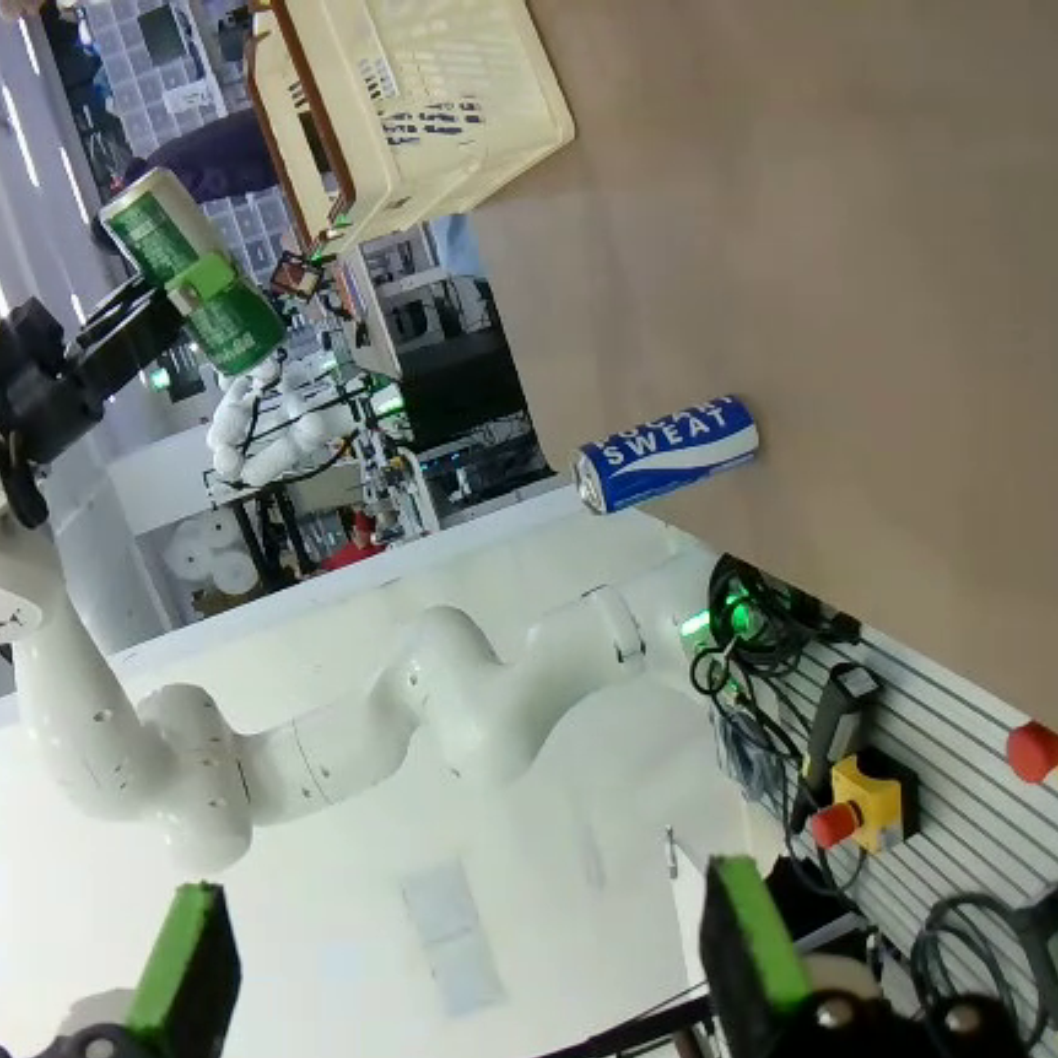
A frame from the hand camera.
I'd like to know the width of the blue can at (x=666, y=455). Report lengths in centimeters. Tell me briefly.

The blue can at (x=666, y=455) is roughly 5.3 cm across.

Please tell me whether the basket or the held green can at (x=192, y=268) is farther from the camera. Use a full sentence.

When the basket and the held green can at (x=192, y=268) are compared by camera distance, the farther is the basket.

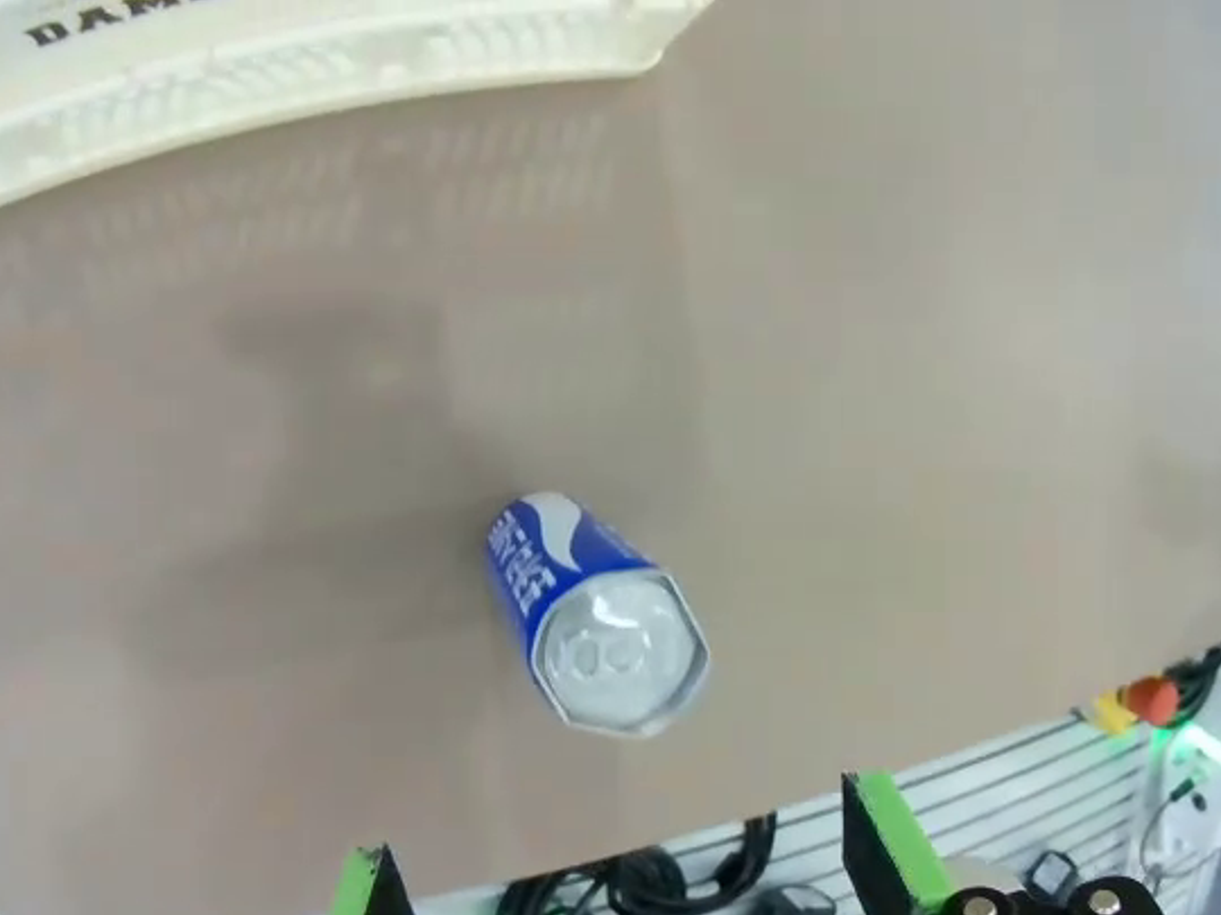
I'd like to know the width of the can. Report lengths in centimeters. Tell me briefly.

The can is roughly 4.5 cm across.

